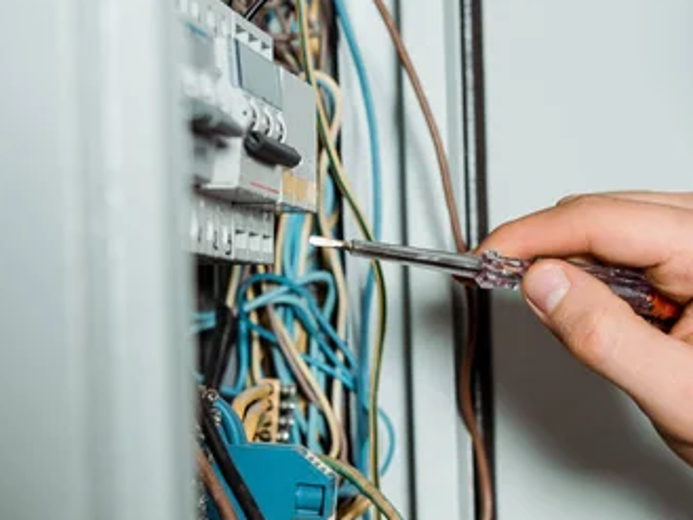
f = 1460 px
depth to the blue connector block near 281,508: 69.4 centimetres
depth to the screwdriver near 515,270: 74.5 centimetres
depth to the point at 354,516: 81.9 centimetres
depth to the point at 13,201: 48.9 centimetres
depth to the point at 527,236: 75.2 centimetres
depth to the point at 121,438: 48.8 centimetres
